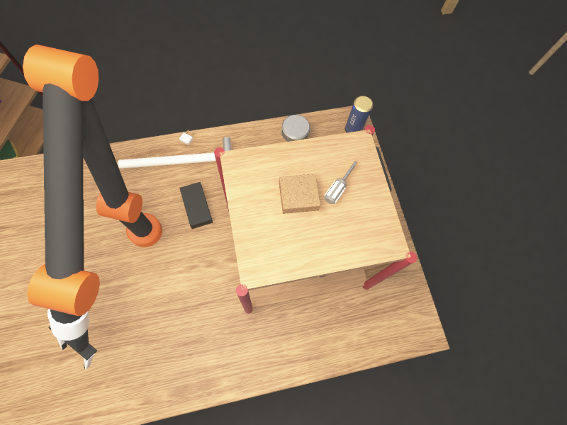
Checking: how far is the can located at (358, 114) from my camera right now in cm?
approximately 103.7 centimetres
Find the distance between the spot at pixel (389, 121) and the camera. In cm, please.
approximately 190.1 centimetres
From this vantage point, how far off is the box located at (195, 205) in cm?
approximately 101.3 centimetres
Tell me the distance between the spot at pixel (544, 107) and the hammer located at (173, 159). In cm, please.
approximately 196.8 centimetres
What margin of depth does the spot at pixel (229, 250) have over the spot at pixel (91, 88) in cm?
approximately 43.4 centimetres
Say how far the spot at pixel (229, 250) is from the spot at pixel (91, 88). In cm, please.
approximately 54.2 centimetres
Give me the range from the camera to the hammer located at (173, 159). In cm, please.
approximately 105.9 centimetres
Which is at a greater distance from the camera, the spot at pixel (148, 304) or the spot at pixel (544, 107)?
the spot at pixel (544, 107)
